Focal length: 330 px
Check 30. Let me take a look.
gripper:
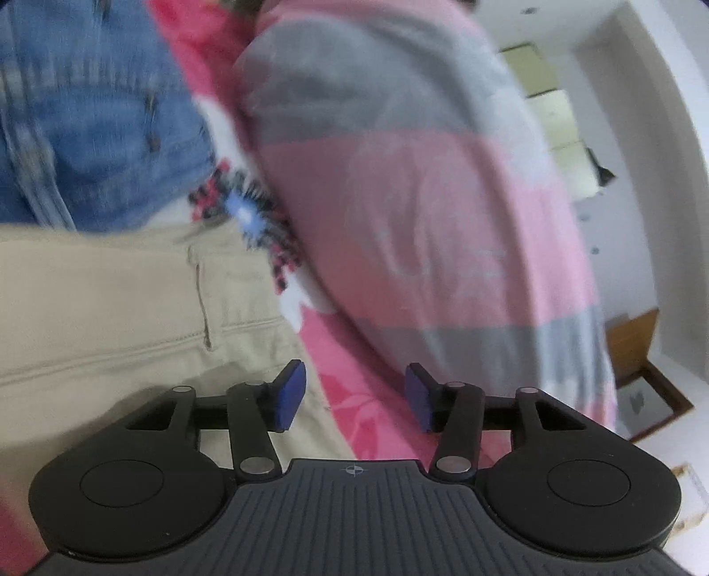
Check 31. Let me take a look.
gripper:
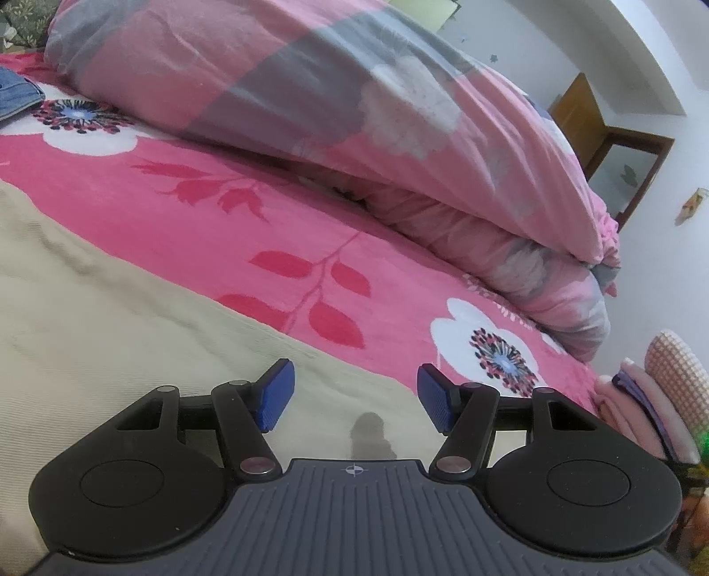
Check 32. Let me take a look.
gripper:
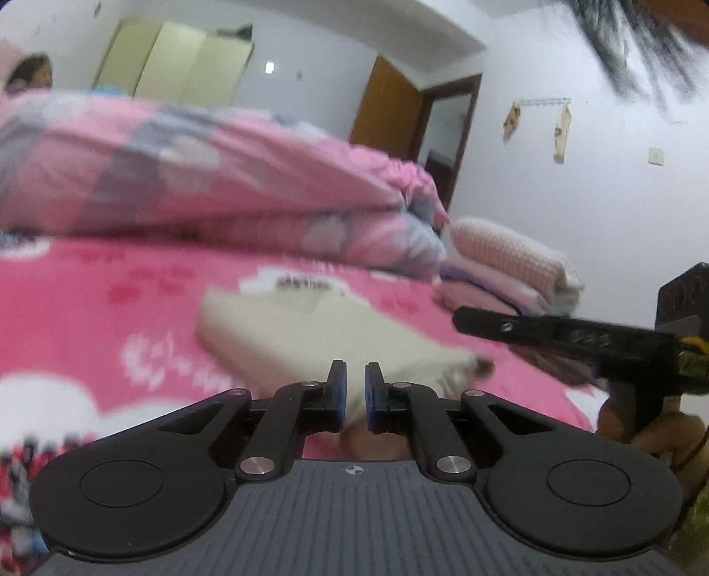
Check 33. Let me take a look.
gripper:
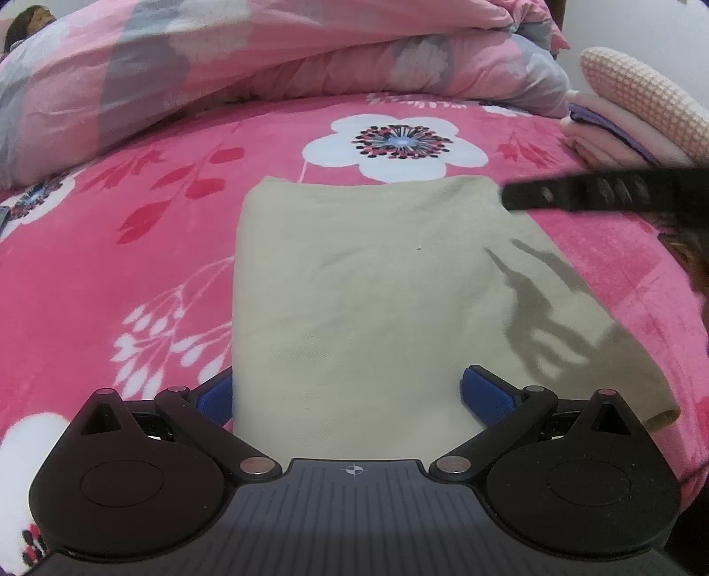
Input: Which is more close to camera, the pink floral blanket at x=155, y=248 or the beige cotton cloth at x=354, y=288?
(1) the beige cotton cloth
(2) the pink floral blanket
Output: 1
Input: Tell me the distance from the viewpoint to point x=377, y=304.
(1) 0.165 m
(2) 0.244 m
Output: 1
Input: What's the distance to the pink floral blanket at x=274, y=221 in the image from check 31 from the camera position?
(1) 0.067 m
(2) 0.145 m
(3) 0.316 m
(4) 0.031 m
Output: 3
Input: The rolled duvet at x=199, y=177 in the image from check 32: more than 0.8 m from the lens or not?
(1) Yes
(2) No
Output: 2
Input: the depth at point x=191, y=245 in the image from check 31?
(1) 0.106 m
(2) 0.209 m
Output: 2
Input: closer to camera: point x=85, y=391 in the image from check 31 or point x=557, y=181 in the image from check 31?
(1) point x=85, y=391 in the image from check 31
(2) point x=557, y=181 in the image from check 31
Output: 1
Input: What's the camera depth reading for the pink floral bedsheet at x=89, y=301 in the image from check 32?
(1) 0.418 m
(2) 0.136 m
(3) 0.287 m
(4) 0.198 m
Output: 3
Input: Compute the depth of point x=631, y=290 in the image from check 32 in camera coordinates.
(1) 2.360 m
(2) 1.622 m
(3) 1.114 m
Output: 3
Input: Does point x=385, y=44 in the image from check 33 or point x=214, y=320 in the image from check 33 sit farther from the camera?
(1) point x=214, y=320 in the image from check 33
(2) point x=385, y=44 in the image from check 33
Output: 2
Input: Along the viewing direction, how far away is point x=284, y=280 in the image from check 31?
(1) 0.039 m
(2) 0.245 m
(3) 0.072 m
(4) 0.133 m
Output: 2
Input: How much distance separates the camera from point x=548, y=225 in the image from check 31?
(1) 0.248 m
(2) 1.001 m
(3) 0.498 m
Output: 3
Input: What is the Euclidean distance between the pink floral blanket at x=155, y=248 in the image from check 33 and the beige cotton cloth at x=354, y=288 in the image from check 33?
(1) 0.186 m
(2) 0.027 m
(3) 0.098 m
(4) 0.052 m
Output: 1
